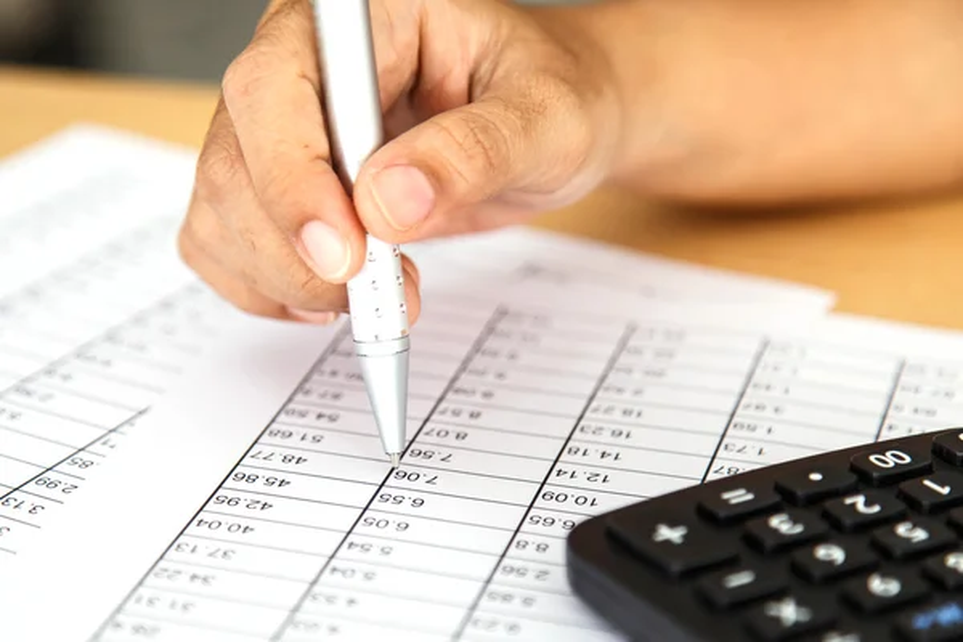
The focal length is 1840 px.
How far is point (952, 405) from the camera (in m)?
0.39
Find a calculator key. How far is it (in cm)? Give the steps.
Pixel: (670, 541)
Endpoints: (609, 524), (734, 559)
Size in the image = √((734 - 609)² + (559 - 524)²) = 130 px
Real size ≈ 2.2 cm
Depth = focal length · real size / size in the image = 1840 · 2.2 / 130 = 31.1 cm
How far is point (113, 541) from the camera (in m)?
0.34
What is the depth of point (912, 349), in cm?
41.1
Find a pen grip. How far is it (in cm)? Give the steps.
Pixel: (379, 296)
Endpoints: (376, 341), (381, 241)
Size in the image = √((381 - 376)² + (341 - 241)²) = 100 px
Real size ≈ 1.9 cm
Depth = focal length · real size / size in the image = 1840 · 1.9 / 100 = 35.0 cm
